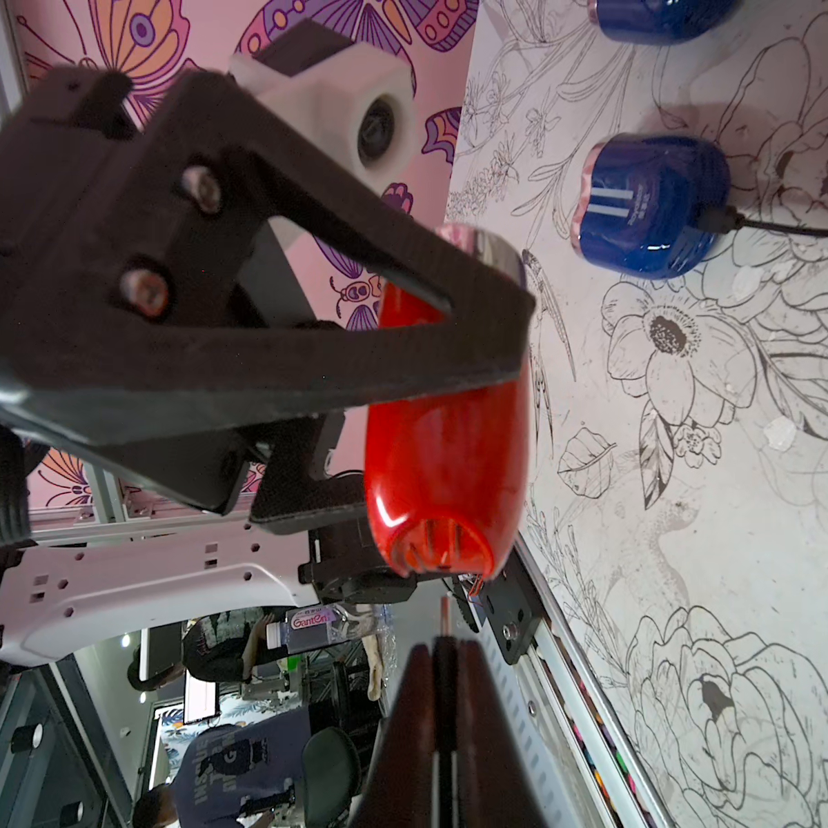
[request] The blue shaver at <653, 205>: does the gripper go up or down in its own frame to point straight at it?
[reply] up
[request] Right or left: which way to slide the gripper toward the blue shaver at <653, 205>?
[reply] right
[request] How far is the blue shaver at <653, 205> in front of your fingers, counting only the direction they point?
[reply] approx. 0.145m
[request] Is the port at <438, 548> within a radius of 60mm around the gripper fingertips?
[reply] yes
